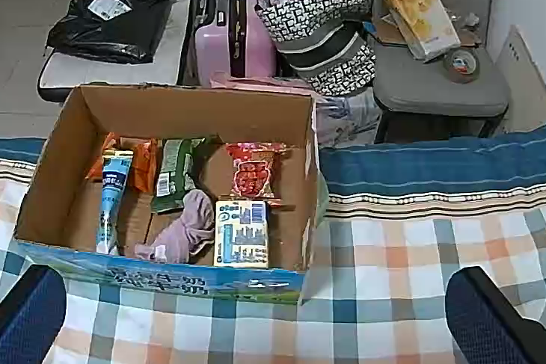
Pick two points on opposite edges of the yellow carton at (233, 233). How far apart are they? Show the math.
Physical size: about 6.2 cm
Endpoints: (215, 233), (268, 233)
Apparent size = 268 - 215 = 53 px
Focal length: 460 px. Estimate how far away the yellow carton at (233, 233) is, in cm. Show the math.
Distance from the camera = focal length * physical size / apparent size = 460 * 6.2 / 53 = 53.8 cm
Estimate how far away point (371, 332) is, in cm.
50.1
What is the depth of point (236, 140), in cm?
67.6
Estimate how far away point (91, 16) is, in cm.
129.5
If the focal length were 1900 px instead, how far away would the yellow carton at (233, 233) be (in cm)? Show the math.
Distance from the camera = focal length * physical size / apparent size = 1900 * 6.2 / 53 = 222.3 cm
